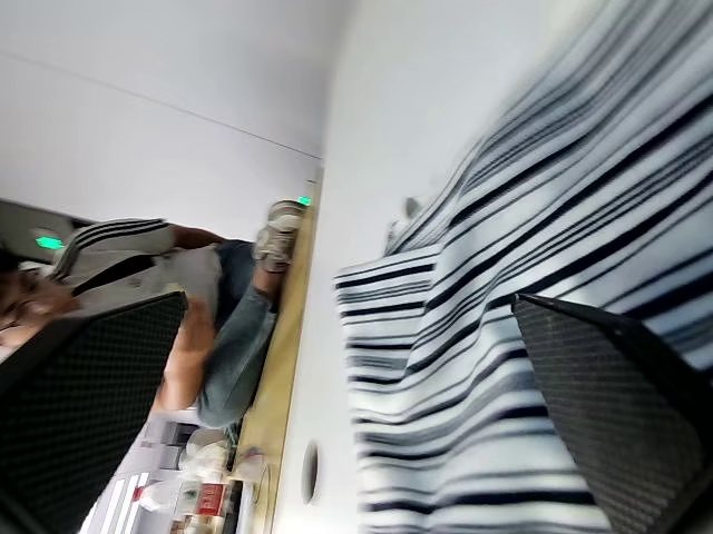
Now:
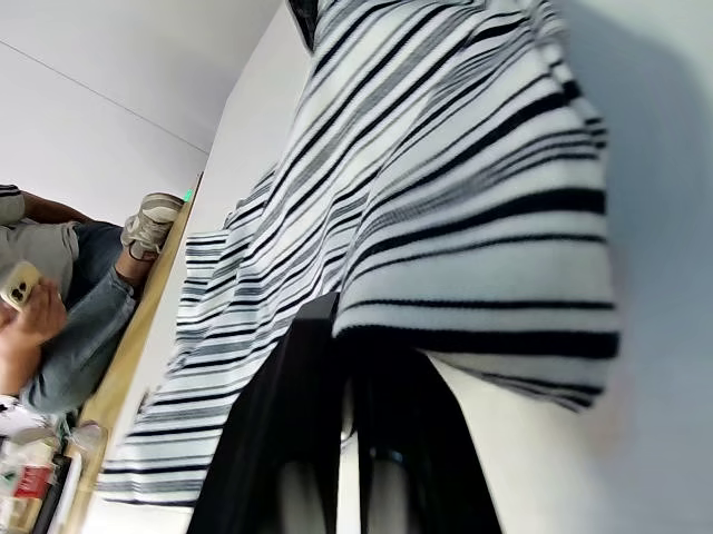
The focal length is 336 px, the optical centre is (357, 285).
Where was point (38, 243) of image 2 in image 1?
[188, 267]
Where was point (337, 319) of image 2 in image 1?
moved
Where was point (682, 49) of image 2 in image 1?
out of view
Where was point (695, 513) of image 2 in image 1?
out of view
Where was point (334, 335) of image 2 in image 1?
moved
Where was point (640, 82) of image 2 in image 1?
out of view
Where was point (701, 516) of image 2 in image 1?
out of view
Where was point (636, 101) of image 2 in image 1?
out of view
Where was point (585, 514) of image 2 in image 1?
out of view
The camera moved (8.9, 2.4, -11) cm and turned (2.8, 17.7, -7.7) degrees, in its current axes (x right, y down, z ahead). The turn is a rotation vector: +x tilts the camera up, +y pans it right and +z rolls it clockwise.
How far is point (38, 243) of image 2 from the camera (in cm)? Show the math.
In image 1: (188, 267)
Lens distortion: small
Without the rotation = (188, 267) rotated by (-2.8, -17.7, 7.7) degrees = (34, 245)
Shift in x = 34 - 38 = -4 px, too small to triangulate
Depth: about 87.0 cm
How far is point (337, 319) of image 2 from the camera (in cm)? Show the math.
In image 1: it moved, so can't triangulate
Depth: about 7.5 cm
